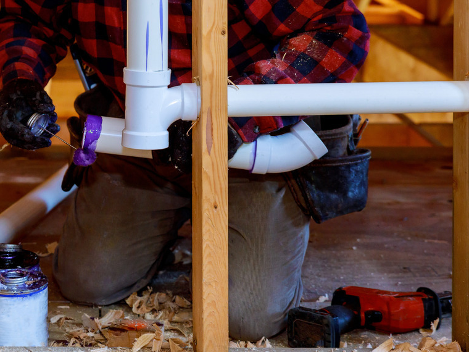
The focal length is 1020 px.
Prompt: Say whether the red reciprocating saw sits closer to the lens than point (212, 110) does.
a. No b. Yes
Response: a.

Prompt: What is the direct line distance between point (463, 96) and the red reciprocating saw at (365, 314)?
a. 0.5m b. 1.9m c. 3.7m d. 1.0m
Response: a.

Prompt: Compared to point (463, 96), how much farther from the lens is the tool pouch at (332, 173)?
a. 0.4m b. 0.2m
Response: a.

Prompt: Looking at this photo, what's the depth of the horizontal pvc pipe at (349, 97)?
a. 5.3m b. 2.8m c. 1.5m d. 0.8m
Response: c.

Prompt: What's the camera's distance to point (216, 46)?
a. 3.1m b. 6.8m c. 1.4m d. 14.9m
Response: c.

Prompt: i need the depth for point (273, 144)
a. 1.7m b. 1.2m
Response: a.

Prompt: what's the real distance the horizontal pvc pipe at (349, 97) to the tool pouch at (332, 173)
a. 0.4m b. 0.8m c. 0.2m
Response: a.

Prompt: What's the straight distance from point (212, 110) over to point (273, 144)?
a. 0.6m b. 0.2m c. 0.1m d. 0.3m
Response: d.

